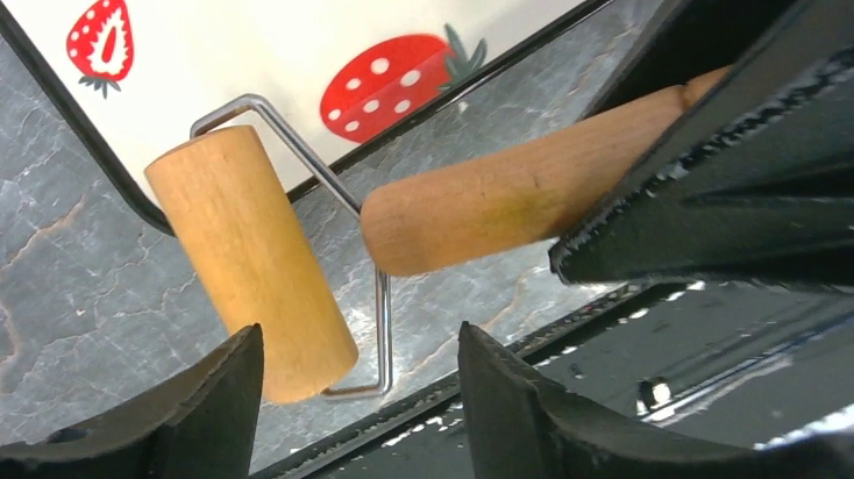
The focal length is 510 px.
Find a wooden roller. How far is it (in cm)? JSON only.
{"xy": [218, 190], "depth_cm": 15.5}
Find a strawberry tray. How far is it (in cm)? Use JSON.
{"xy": [140, 59], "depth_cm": 23.5}
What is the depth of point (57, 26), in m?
0.230
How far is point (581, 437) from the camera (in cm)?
7.5
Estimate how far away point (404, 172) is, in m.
0.253
